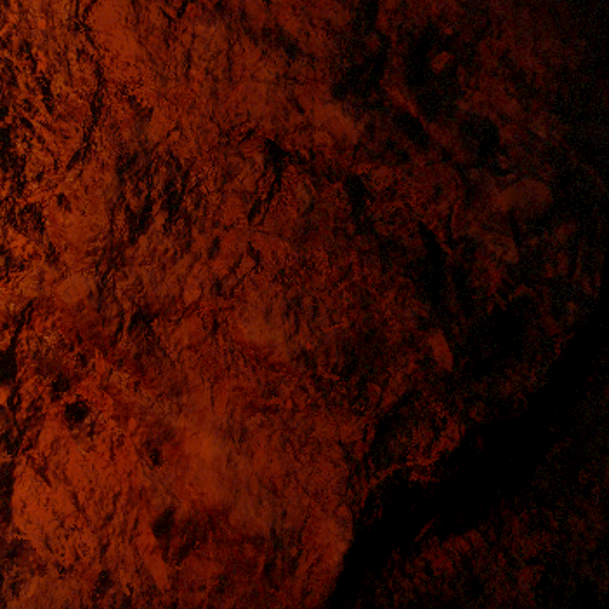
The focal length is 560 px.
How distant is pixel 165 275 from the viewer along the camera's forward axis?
56.6 inches

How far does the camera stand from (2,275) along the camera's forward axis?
152 cm

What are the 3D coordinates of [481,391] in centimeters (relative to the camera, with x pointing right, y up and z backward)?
(34, -16, -120)

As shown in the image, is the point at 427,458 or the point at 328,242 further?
the point at 328,242

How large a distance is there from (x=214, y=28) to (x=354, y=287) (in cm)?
78

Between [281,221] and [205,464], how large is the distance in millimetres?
601

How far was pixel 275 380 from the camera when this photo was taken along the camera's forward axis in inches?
51.1

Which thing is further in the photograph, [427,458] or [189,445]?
[189,445]

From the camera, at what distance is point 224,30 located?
1365mm

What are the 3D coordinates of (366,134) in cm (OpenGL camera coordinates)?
(15, 42, -134)

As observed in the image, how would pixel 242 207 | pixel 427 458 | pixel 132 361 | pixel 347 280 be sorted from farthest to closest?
pixel 132 361 > pixel 242 207 > pixel 347 280 > pixel 427 458

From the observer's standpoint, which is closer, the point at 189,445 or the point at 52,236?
the point at 189,445

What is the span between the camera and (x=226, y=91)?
1.38 meters

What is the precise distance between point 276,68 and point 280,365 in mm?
738

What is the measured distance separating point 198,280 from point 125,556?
695mm

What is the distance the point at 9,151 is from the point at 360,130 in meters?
1.02

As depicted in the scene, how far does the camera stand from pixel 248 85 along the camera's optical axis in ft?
4.50

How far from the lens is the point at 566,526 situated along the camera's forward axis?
115 centimetres

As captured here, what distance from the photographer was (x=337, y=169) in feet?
4.42

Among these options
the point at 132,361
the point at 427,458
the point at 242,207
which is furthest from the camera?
the point at 132,361

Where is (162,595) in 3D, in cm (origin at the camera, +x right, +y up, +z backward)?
(-34, -66, -139)

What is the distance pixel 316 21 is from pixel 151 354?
3.15ft

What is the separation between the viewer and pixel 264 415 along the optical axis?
1296 millimetres
